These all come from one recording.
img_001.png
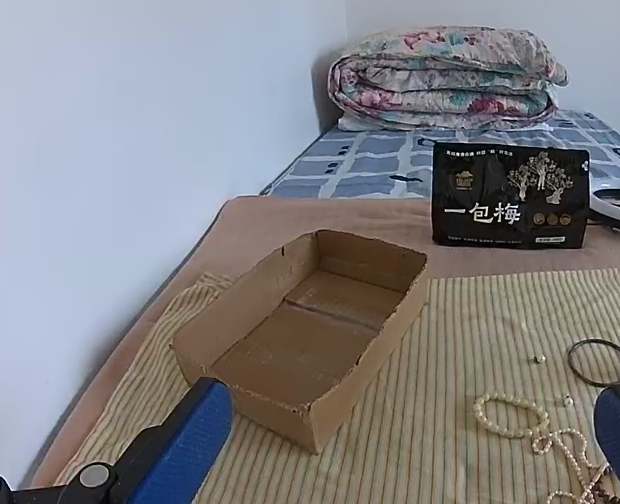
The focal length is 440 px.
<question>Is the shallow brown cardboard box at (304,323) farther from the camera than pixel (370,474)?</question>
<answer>yes</answer>
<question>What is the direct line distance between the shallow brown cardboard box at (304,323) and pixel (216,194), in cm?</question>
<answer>39.8 centimetres</answer>
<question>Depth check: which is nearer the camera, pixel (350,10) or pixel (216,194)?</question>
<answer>pixel (216,194)</answer>
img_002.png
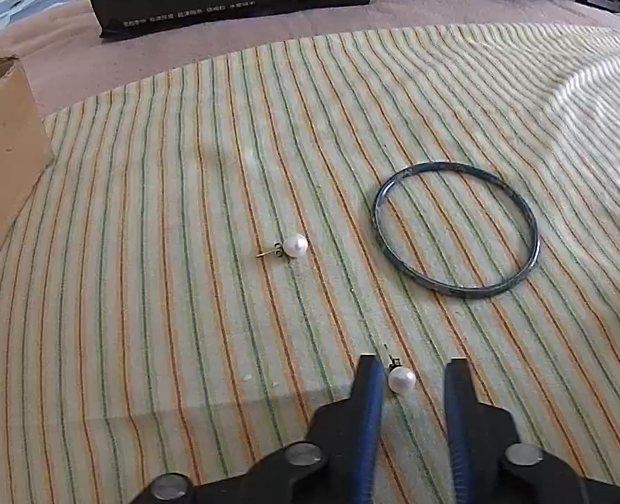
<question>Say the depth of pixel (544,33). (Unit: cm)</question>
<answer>29.7 centimetres</answer>
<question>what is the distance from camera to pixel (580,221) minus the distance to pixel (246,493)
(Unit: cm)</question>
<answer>10.3 centimetres</answer>
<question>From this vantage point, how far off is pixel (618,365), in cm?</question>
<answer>12.9 centimetres</answer>
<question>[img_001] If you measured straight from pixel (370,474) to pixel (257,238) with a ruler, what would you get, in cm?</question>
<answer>46.6 centimetres</answer>
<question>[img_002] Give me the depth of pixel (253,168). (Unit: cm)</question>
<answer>19.6 centimetres</answer>
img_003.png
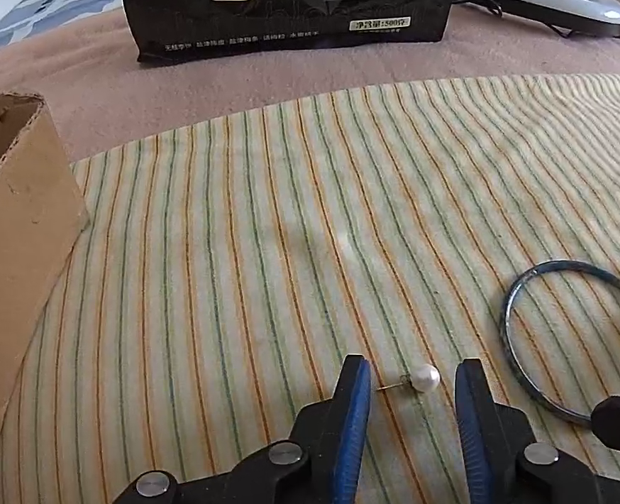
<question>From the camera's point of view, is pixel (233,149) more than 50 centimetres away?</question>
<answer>no</answer>
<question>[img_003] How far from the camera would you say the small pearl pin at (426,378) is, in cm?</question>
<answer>12.7 centimetres</answer>
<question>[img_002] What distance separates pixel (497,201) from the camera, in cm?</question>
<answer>18.0 centimetres</answer>
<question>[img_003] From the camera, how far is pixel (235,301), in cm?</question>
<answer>15.5 centimetres</answer>
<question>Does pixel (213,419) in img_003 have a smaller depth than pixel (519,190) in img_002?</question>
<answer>yes</answer>
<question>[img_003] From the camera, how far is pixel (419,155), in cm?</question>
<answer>20.2 centimetres</answer>
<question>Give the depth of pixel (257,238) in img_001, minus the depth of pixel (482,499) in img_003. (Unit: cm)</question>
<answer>65.4 centimetres</answer>
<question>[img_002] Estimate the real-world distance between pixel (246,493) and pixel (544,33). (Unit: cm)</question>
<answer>38.1 centimetres</answer>
